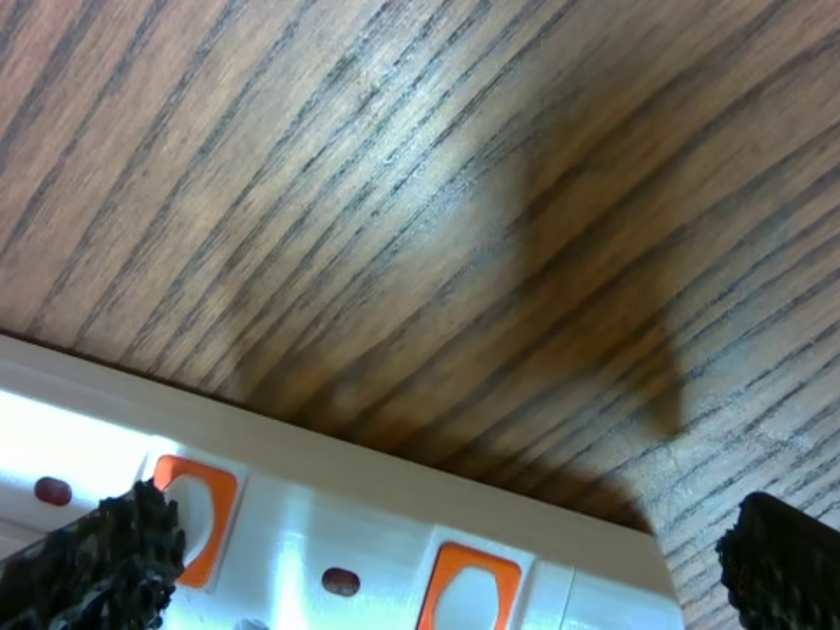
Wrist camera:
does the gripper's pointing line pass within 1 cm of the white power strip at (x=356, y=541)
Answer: no
